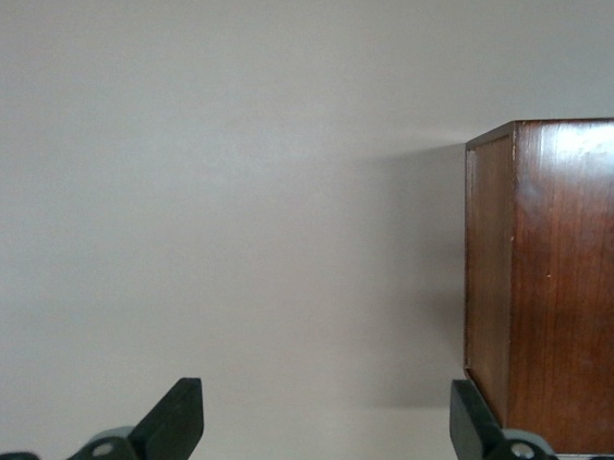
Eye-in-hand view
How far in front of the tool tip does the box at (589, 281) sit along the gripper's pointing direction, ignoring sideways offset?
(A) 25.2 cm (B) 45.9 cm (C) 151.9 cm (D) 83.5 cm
(A) 25.2 cm
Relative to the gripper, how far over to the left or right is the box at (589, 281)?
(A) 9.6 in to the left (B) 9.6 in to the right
(B) 9.6 in to the right
